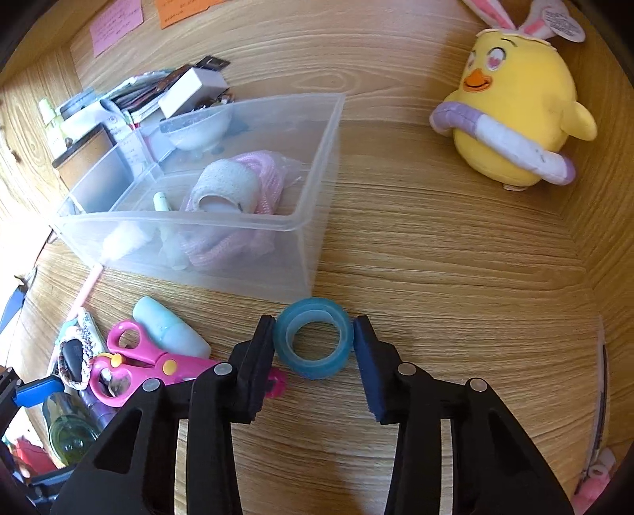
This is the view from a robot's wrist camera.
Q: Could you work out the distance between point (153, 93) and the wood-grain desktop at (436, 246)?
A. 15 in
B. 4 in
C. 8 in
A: A
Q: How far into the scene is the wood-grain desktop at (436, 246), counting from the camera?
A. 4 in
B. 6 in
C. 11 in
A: B
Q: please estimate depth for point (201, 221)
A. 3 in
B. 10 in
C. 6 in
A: A
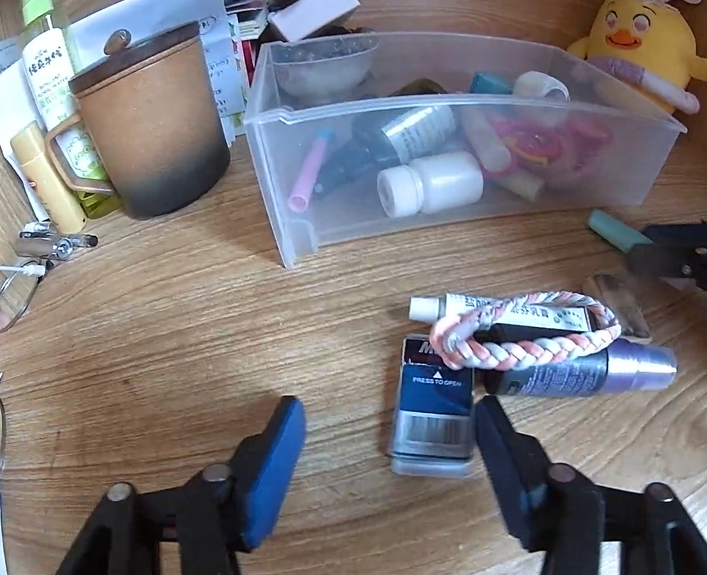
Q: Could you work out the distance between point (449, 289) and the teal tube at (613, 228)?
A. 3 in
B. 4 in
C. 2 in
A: B
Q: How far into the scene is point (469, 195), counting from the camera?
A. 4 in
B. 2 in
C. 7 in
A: C
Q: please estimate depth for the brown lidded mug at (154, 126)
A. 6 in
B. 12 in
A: A
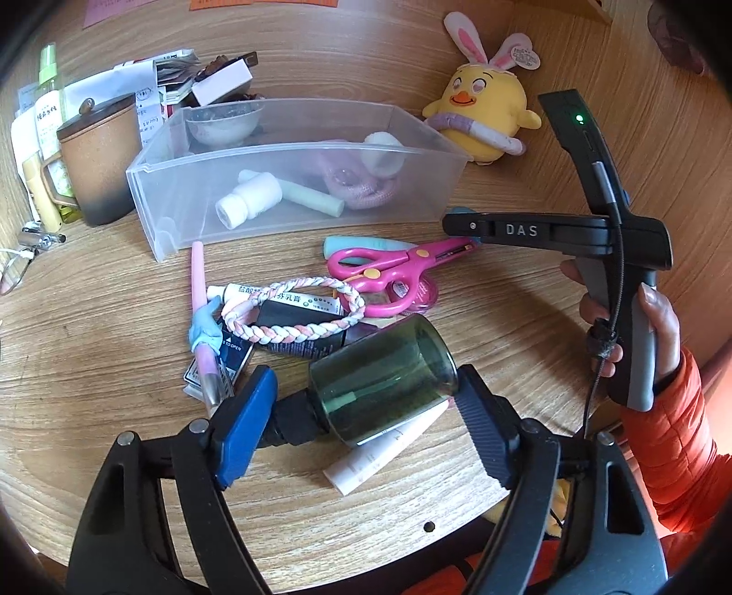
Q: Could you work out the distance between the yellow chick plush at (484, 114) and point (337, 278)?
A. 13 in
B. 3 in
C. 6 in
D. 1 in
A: A
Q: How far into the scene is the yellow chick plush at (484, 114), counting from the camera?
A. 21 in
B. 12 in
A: B
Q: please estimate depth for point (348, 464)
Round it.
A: 4 in
